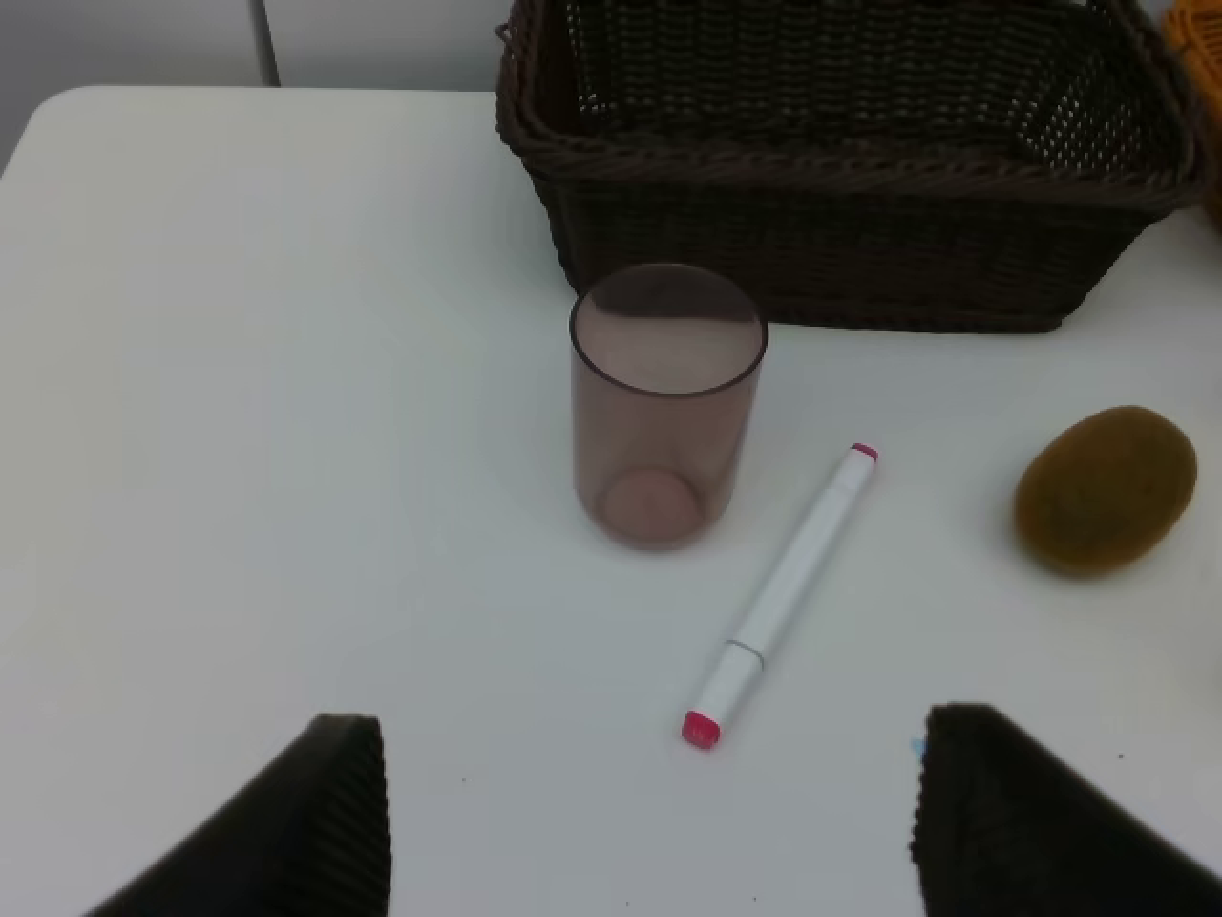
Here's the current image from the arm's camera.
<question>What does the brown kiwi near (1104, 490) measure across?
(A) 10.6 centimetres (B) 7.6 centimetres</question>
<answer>(B)</answer>
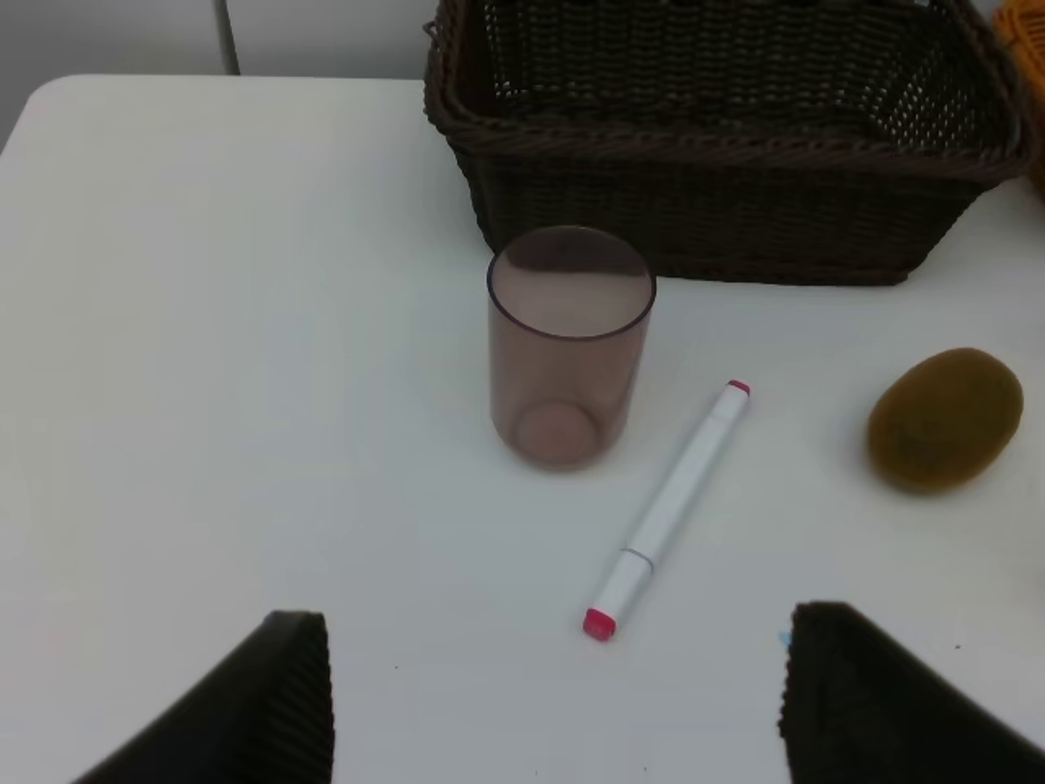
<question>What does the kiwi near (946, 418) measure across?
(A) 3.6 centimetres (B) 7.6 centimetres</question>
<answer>(B)</answer>
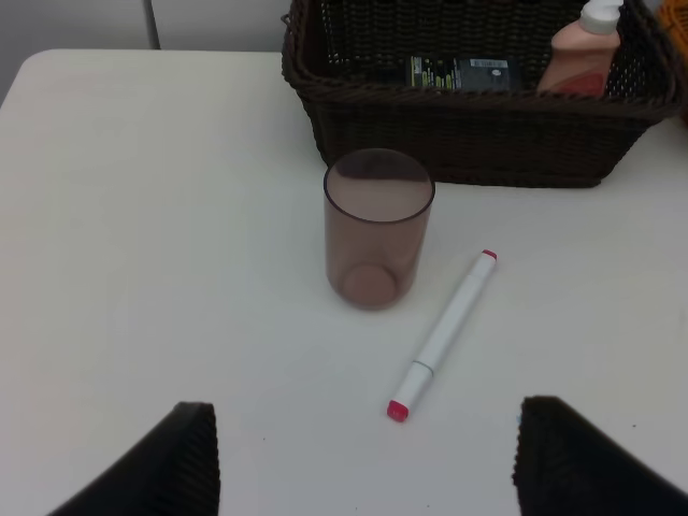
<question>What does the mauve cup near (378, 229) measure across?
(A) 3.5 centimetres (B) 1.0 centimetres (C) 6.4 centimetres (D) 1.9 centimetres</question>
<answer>(C)</answer>
